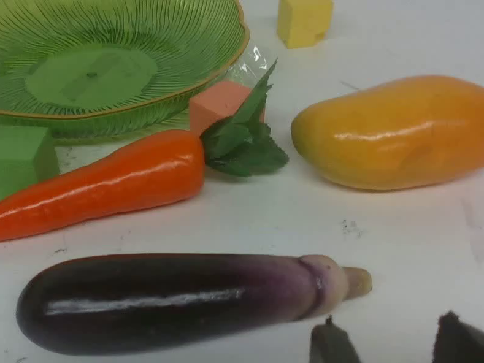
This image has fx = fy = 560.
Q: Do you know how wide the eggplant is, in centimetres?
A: A grasp on the eggplant requires a jaw opening of about 3.9 cm.
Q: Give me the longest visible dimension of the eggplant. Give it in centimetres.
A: In the real world, the longest dimension of the eggplant is about 16.8 cm.
